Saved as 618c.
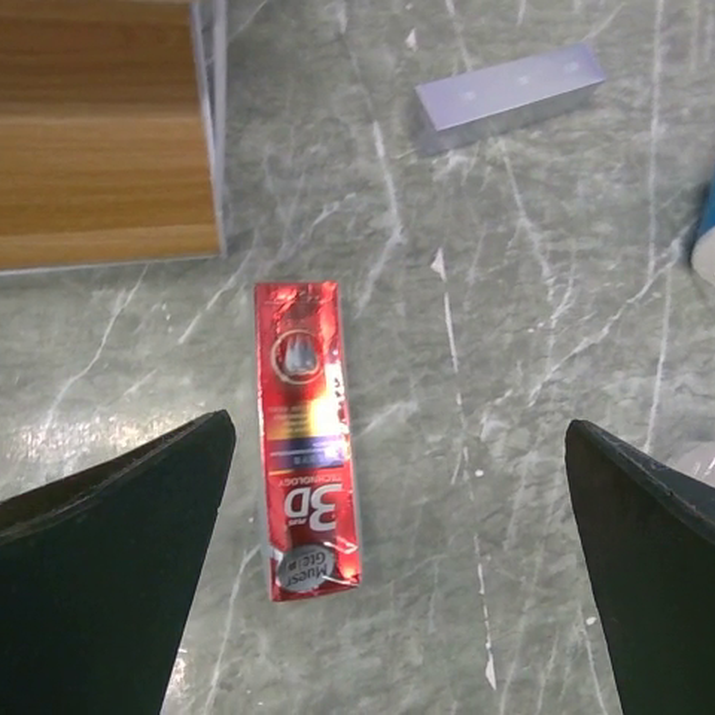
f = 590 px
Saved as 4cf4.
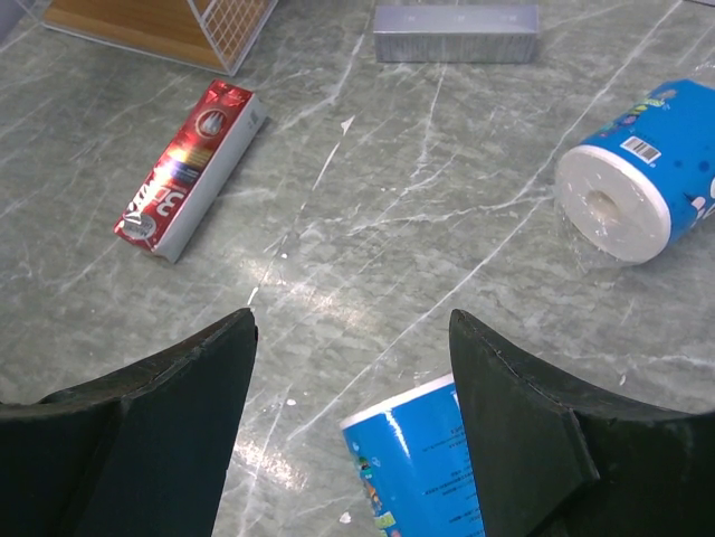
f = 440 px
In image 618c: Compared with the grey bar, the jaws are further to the left in the image.
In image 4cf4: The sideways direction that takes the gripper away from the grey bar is left.
